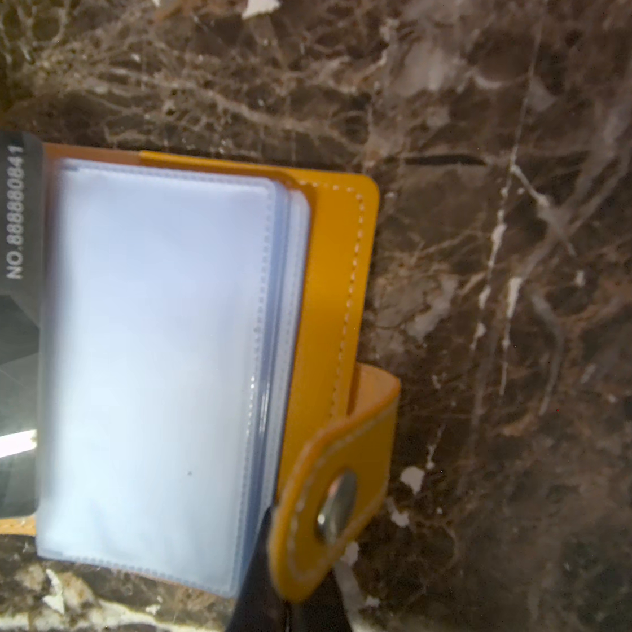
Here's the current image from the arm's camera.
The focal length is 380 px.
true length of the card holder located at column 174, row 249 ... 9 cm
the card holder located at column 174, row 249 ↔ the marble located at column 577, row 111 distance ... 9 cm
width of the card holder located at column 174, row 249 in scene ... 6 cm
